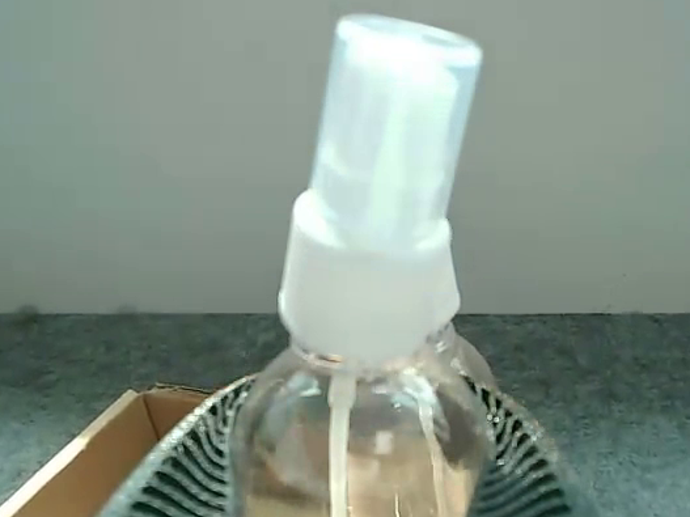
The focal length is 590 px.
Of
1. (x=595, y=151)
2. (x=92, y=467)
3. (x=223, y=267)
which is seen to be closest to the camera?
(x=92, y=467)

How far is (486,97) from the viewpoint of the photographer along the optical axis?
0.278m

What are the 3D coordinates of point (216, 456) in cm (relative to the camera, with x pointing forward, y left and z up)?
(9.6, 2.1, -3.2)

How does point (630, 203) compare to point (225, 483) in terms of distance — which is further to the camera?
point (630, 203)

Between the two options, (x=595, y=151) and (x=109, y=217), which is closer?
(x=595, y=151)

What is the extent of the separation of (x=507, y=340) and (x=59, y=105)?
258 millimetres

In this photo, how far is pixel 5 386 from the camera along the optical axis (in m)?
0.305

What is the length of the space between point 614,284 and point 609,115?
0.301ft

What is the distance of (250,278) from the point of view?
1.122ft

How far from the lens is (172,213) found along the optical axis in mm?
331

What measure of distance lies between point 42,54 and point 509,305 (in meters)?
0.271

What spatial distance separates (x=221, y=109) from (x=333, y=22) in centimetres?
7.0

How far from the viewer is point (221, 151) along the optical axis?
0.311 m

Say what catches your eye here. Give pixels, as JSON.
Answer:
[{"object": "upright bottle", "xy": [371, 351]}]

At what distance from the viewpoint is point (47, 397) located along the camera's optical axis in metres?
0.293

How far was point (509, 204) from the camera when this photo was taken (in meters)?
0.300

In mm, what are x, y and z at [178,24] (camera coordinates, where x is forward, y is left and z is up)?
(285, 77, 109)

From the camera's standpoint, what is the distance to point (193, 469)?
0.303 feet
